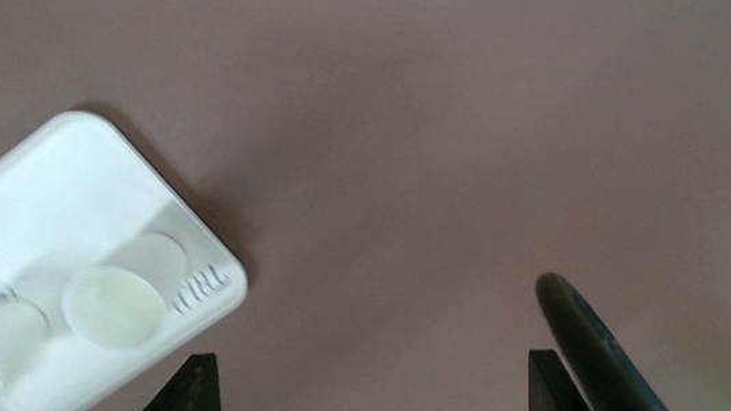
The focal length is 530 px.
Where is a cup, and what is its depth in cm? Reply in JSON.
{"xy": [112, 308], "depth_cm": 41.3}
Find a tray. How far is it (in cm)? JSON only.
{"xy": [66, 180], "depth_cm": 44.6}
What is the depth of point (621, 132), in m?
0.461
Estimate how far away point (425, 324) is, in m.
0.513
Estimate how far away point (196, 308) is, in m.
0.492
